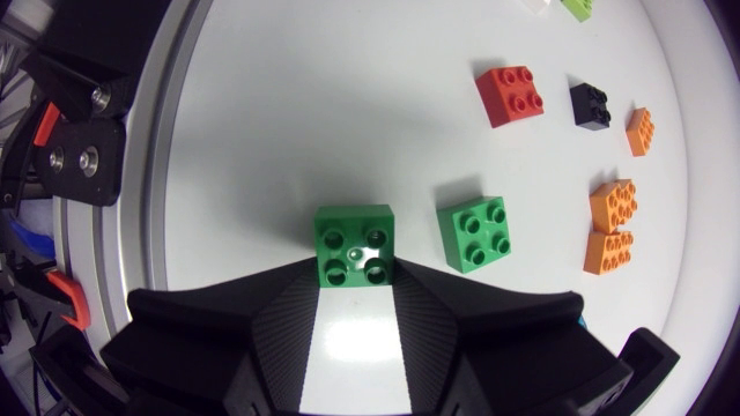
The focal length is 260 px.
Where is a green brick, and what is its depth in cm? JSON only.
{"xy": [353, 229], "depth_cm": 10.5}
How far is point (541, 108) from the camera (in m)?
0.122
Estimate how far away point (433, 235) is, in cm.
13.5
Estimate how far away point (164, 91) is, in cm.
10.3
